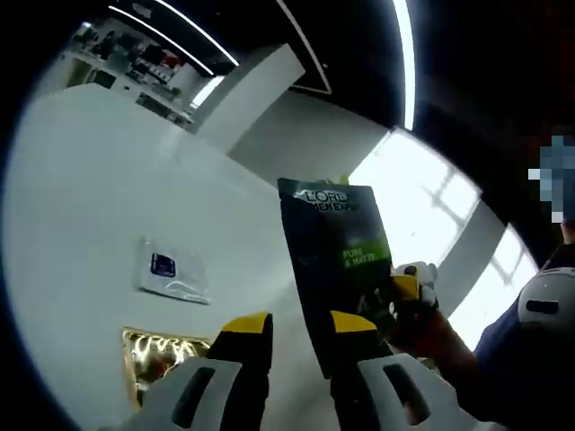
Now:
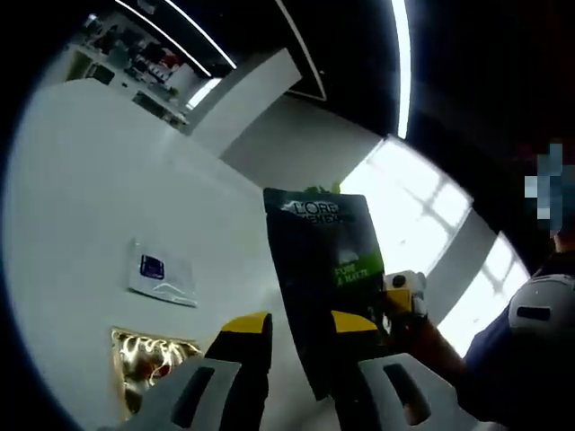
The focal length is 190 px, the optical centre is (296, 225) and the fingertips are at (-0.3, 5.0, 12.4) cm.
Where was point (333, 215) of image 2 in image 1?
[341, 203]
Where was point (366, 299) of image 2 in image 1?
[373, 285]
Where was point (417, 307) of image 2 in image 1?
[425, 296]
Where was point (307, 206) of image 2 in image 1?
[317, 195]
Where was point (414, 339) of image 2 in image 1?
[422, 330]
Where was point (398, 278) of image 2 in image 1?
[410, 268]
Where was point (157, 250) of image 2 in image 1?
[168, 248]
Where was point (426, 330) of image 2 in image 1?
[435, 321]
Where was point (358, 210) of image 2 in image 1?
[365, 200]
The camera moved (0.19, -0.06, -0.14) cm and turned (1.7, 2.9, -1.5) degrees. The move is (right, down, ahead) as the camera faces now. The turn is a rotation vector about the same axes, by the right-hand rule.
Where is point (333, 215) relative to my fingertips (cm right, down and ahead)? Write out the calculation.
Same point in image 1: (341, 203)
Lens distortion: small
Without the rotation = (341, 203) rotated by (-1.7, -2.9, 1.5) degrees = (331, 210)
Disparity in y = 210 - 215 = -5 px, too small to triangulate
Depth ≈ 16.3 cm
Right of the camera = (x - centre x) * depth / focal length = (333 - 296) * 16.3 / 190 = 3.2 cm
Down from the camera = (y - centre y) * depth / focal length = (215 - 225) * 16.3 / 190 = -0.9 cm
From the fingertips = (right, down, depth) - fingertips = (3.2, -0.9, 16.3) - (-0.3, 5.0, 12.4) = (3.5, -5.9, 3.9) cm
If I closed now, would that point be between the fingertips? no
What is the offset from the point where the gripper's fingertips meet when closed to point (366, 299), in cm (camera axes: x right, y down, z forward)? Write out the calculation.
Same point in image 1: (373, 285)
Lens distortion: small
Without the rotation = (373, 285) rotated by (-1.7, -2.9, 1.5) degrees = (361, 292)
Disparity in y = 292 - 299 = -7 px, too small to triangulate
Depth ≈ 15.3 cm
Right of the camera ≈ 6.2 cm
Down from the camera ≈ 6.6 cm
From the fingertips = (right, down, depth) - fingertips = (6.2, 6.6, 15.3) - (-0.3, 5.0, 12.4) = (6.5, 1.6, 2.9) cm
If I closed now, would that point be between the fingertips? no
